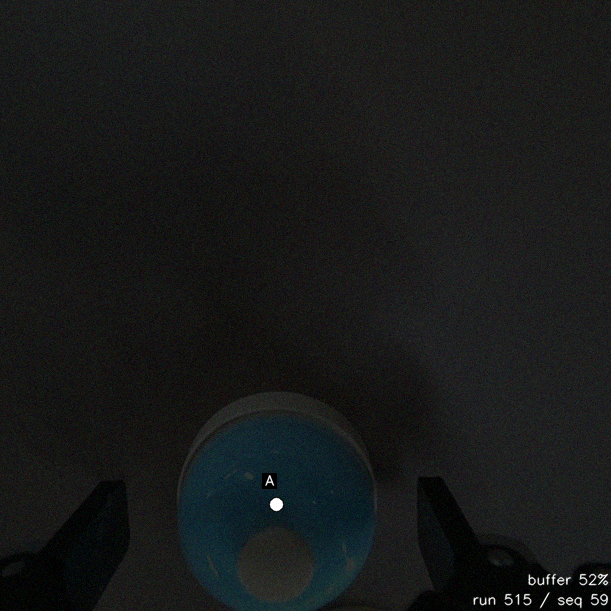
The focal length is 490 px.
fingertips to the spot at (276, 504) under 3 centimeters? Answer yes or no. no
